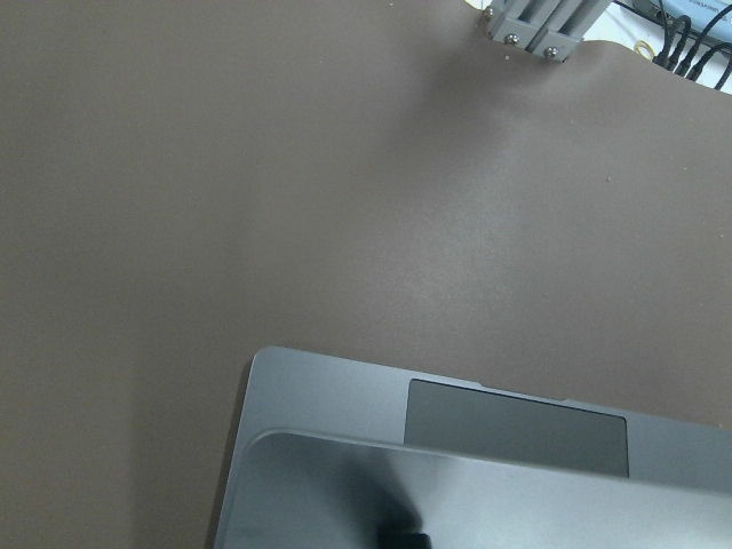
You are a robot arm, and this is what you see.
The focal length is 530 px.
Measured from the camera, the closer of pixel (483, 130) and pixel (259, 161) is pixel (259, 161).
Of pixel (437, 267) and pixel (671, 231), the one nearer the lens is pixel (437, 267).
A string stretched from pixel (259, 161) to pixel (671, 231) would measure 11.7 in.
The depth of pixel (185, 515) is 9.8 in.
